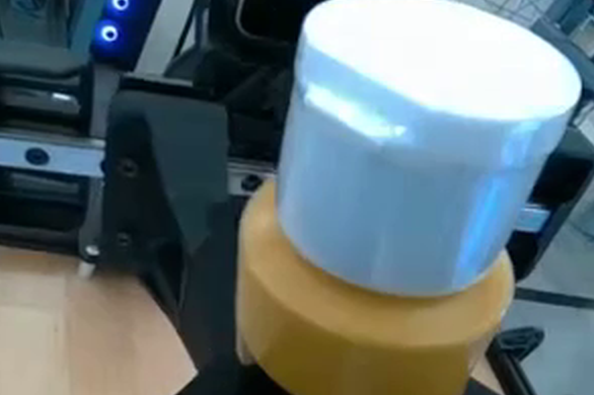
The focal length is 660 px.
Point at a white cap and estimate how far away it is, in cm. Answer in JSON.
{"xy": [438, 94], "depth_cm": 5.9}
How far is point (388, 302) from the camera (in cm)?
7.1
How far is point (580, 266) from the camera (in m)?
2.975
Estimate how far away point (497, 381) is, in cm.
66.3
